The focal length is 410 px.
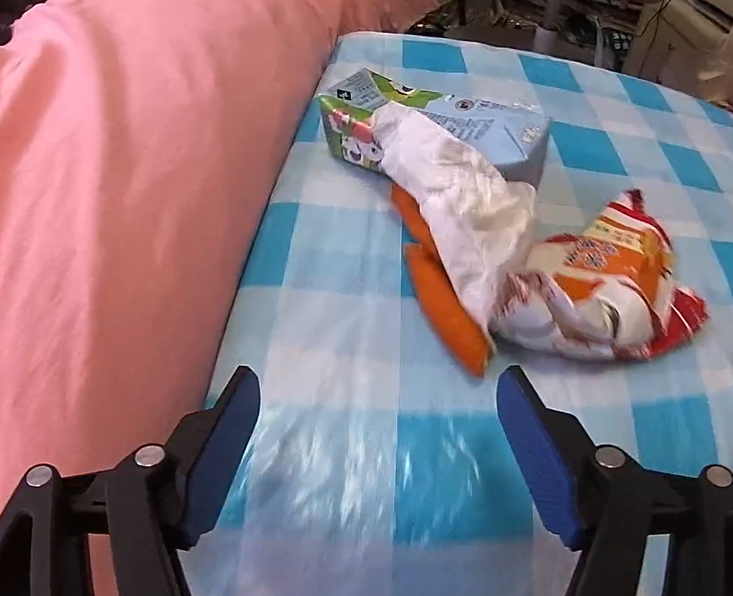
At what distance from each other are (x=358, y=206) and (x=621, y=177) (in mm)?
189

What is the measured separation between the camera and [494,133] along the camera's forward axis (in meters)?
0.179

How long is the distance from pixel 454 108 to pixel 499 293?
10.9 cm

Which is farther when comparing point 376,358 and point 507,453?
point 376,358

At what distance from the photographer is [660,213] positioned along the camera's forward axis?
0.747 ft

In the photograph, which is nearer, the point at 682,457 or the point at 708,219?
the point at 682,457

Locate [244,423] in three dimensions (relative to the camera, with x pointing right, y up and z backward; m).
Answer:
(-0.033, -0.035, -0.107)

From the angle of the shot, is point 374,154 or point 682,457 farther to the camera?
point 374,154

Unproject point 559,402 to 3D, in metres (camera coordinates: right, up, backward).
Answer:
(0.085, -0.047, -0.166)

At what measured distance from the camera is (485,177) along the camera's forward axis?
0.520 ft

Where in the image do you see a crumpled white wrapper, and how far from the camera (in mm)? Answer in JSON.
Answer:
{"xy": [465, 193], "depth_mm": 157}

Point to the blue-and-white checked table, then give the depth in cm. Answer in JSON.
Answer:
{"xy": [680, 153], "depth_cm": 26.4}

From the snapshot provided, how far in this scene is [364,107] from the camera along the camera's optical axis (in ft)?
0.683

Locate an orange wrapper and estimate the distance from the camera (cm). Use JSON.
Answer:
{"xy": [445, 294], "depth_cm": 18.0}

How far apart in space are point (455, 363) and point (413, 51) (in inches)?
11.21

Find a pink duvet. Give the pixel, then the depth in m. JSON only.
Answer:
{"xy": [76, 153], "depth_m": 0.176}

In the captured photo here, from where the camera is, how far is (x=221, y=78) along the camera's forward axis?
8.89 inches

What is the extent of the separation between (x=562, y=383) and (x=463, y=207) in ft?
0.301

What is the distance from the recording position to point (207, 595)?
4.73 inches

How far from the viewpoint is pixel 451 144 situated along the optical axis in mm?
164

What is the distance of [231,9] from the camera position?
0.275 meters
